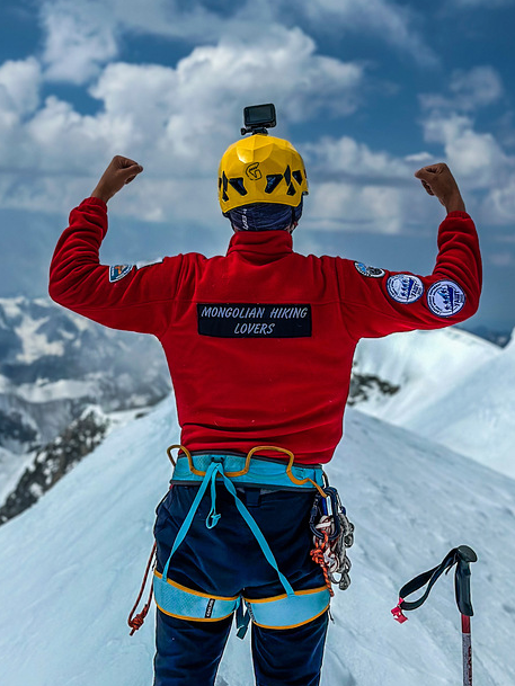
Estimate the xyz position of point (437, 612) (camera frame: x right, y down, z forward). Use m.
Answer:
(1.74, 2.60, 6.88)

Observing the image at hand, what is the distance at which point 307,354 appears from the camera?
3.36 metres

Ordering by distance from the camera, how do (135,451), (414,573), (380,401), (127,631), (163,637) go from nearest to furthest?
1. (163,637)
2. (127,631)
3. (414,573)
4. (135,451)
5. (380,401)

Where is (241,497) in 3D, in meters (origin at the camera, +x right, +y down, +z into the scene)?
(-0.07, 0.72, 3.26)

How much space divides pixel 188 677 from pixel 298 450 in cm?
115

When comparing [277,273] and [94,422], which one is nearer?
[277,273]

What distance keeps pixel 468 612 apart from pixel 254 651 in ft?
3.54

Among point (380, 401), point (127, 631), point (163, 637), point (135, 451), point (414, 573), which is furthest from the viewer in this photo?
point (380, 401)

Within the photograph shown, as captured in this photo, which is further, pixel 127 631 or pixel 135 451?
pixel 135 451

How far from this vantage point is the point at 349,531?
3.38m

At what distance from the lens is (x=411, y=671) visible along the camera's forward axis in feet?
18.8

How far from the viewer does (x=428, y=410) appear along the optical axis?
37.5 m

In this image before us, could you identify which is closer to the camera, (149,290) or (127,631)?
(149,290)

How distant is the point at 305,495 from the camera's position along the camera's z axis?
338 centimetres

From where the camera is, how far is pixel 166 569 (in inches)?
131

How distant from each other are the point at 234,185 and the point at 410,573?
535 cm

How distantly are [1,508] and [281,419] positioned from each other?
6340 centimetres

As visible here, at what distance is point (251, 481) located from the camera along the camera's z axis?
3295 mm

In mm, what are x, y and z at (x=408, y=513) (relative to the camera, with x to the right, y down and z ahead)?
(1934, 2178, 9074)

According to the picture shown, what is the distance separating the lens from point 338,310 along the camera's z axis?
132 inches

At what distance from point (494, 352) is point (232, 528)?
64524 mm

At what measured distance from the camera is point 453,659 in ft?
20.4

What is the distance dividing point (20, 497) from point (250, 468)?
2388 inches
